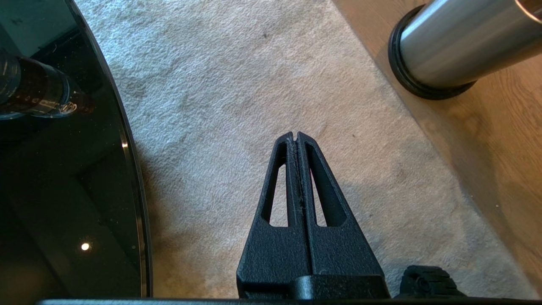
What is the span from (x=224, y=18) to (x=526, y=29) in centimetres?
55.7

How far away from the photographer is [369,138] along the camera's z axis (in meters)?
0.644

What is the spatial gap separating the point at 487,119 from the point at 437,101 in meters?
0.126

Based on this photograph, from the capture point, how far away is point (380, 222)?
0.636m

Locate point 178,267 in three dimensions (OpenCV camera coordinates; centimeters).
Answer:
(-21.0, 24.9, 62.7)

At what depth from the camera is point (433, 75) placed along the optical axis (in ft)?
1.903

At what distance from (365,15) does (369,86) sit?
0.175 meters

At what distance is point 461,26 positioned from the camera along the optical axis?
444mm

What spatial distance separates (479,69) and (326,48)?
0.309 m

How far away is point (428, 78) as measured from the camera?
23.66 inches

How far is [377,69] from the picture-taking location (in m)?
0.652

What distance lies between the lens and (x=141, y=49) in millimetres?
647

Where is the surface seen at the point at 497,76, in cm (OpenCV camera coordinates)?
(54.2, -19.4, 65.1)

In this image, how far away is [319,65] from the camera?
64.9cm

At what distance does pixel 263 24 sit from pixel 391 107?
1.185ft

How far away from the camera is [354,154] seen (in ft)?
2.105

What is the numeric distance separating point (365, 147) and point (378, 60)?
210 mm

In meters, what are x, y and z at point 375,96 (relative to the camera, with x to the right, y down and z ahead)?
(0.247, -0.144, 0.648)
